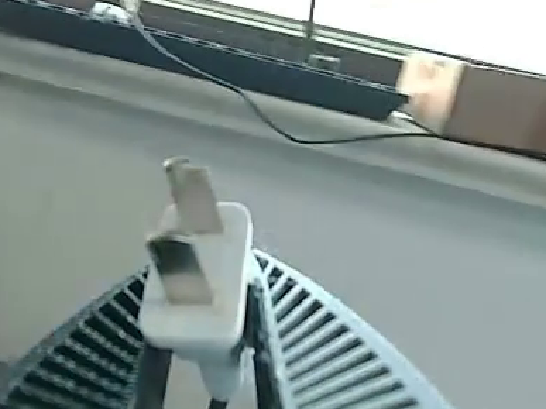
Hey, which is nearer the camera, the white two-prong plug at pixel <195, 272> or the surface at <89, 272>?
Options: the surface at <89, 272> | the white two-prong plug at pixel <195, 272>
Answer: the white two-prong plug at pixel <195, 272>
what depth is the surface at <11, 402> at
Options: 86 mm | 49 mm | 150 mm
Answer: 86 mm
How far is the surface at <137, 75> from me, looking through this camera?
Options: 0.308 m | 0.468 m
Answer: 0.468 m
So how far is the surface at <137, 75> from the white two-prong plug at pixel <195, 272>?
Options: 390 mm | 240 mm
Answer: 390 mm
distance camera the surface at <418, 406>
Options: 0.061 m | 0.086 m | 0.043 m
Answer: 0.086 m
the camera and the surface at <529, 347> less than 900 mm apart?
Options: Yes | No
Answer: Yes
